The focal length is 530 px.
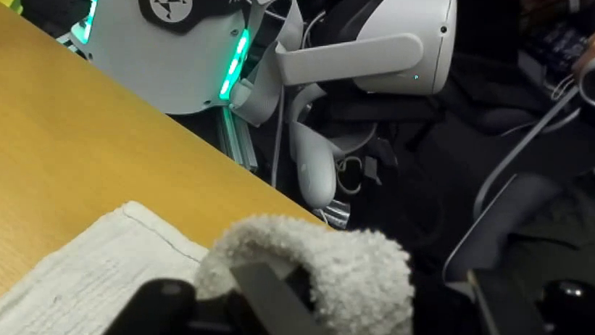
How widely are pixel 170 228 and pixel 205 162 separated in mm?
76

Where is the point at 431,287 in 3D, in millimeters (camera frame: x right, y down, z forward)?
(37, 33, 150)

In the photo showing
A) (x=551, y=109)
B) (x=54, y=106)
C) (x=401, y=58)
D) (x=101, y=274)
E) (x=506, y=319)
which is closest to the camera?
(x=506, y=319)

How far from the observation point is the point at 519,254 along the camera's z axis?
838 mm

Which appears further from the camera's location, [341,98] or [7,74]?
[341,98]

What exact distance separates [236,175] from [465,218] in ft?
4.197

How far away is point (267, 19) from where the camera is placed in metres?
0.565

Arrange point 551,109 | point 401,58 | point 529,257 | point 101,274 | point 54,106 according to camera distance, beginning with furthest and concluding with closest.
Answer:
1. point 551,109
2. point 529,257
3. point 401,58
4. point 54,106
5. point 101,274

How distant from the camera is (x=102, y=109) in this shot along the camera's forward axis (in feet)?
1.257

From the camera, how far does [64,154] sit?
1.109ft

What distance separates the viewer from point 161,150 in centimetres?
38.1

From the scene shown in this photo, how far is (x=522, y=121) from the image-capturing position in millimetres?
1307

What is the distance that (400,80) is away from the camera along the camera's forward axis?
493 millimetres

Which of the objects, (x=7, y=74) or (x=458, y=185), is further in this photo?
(x=458, y=185)

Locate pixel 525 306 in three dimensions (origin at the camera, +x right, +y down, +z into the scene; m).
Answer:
(0.049, 0.030, 0.119)

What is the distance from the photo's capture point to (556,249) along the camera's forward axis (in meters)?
0.811

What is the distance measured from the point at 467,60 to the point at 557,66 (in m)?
0.406

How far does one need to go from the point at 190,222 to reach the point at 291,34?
0.832 ft

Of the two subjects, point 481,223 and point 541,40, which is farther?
point 541,40

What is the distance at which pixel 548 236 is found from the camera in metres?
0.831

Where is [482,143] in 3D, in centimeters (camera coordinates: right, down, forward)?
(49.8, -6.4, 151.2)

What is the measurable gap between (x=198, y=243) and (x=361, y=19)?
0.858 feet

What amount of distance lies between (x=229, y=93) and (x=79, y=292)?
0.322m
